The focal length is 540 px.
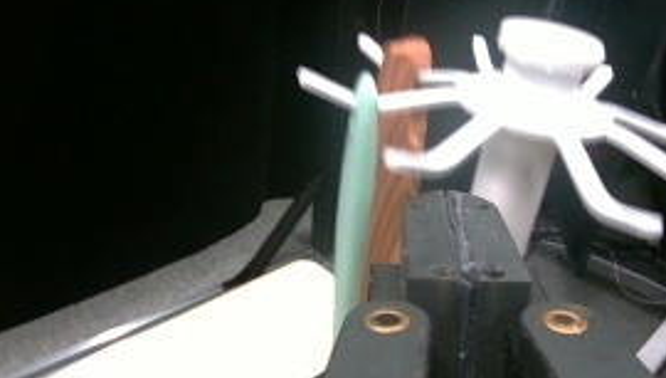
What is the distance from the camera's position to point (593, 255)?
1.922 m

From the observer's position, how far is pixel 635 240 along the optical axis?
2018mm

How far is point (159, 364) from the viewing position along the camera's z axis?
59.5 cm

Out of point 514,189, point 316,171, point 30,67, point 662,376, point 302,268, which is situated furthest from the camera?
point 316,171

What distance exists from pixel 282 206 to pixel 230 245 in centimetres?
26.9

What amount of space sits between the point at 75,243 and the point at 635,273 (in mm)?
1795

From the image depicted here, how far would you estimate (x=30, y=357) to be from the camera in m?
1.380

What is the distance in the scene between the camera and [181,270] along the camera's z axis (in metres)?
1.691

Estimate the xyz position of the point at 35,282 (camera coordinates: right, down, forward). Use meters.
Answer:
(-0.727, 0.233, 1.411)

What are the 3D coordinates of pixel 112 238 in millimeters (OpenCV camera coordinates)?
(-581, 133, 1504)

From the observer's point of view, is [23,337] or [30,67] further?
[23,337]

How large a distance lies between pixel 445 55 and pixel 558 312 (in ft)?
4.968

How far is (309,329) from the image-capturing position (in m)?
0.646

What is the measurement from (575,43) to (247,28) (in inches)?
58.71

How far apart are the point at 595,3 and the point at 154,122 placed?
1.496m

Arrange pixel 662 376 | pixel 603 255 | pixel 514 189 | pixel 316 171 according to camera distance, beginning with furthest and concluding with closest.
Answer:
pixel 603 255
pixel 316 171
pixel 662 376
pixel 514 189

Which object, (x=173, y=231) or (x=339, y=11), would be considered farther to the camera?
(x=173, y=231)

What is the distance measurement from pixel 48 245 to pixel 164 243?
0.313m

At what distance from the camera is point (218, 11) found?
1.443 meters

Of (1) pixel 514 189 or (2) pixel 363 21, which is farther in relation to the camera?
(2) pixel 363 21

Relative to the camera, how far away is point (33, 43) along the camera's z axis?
3.907ft

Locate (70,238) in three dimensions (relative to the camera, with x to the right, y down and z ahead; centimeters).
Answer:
(-65.1, 12.5, 142.5)

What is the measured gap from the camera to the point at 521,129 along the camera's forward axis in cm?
11.8
